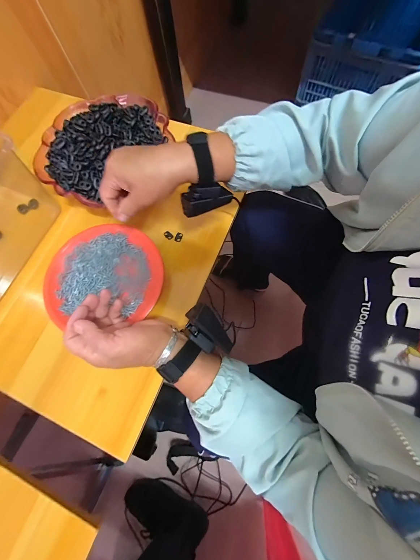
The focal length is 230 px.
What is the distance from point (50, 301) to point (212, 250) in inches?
11.21

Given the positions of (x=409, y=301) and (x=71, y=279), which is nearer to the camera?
(x=409, y=301)

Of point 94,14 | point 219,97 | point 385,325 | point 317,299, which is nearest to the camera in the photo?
point 385,325

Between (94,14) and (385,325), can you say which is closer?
(385,325)

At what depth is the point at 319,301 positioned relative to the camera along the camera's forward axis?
424 mm

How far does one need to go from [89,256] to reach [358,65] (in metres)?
1.158

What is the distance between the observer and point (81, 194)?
1.272 ft

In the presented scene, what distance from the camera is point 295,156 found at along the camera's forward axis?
11.15 inches

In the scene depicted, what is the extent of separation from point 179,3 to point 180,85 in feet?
0.912

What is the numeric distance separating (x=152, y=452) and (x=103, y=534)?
0.262m

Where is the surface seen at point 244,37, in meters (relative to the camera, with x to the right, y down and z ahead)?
(0.158, -1.109, 1.038)

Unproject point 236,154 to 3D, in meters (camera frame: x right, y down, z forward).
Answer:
(0.032, -0.151, 0.272)

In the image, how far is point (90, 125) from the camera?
16.78 inches

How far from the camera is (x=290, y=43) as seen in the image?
1.022 metres

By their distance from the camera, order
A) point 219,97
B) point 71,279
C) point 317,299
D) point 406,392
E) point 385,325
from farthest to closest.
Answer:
1. point 219,97
2. point 317,299
3. point 71,279
4. point 385,325
5. point 406,392

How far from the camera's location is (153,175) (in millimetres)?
271

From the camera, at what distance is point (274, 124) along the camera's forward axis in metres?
0.273

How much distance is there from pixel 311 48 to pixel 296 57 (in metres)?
0.326

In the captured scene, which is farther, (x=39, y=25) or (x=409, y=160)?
(x=39, y=25)

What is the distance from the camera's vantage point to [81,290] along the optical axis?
0.373m

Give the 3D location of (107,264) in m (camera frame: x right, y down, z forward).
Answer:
(-0.176, -0.027, 0.391)

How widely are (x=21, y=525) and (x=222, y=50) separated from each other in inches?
71.16

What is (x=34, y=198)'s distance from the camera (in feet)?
1.479
